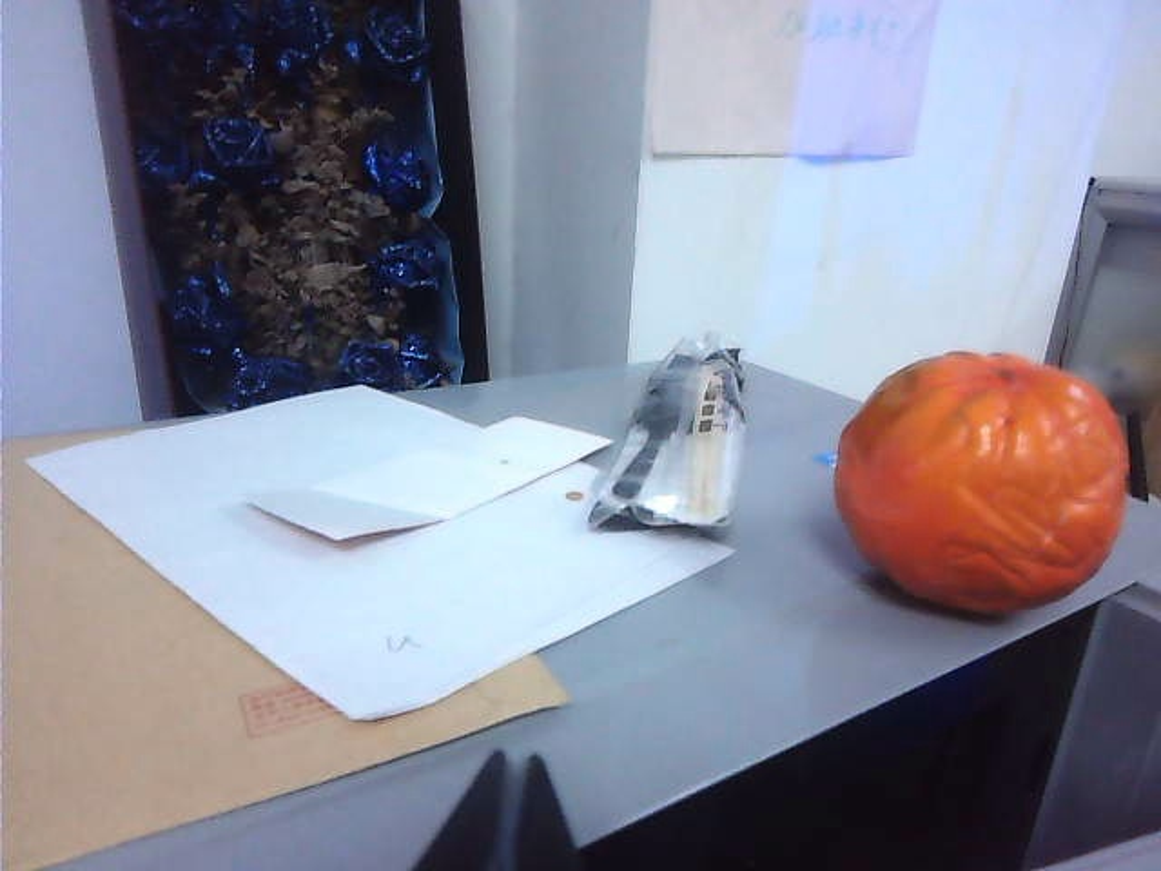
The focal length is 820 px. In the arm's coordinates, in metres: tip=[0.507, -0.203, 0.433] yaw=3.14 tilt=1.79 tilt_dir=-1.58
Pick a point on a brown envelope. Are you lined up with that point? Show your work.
Brown envelope: at (147, 724)
Going straight down, the gripper lands: below the picture
Gap right in the picture ≈ -0.085 m
Gap up in the picture ≈ 0.069 m
Picture right, in the arm's axes = (cos(yaw), sin(yaw)) = (cos(3.14), sin(3.14)) = (-1.000, 0.002)
Picture up, in the arm's axes = (-sin(yaw), cos(yaw)) = (-0.002, -1.000)
Move = gap right * picture right + gap up * picture up = -0.085 * (-1.000, 0.002) + 0.069 * (-0.002, -1.000) = (0.085, -0.069) m
Goal = tip + move = (0.507, -0.203) + (0.085, -0.069) = (0.592, -0.272) m
Length of the move = sqrt(0.085^2 + (-0.069)^2) = 0.109 m
Lined up (within 0.02 m)? 0.109 >= 0.02, so no
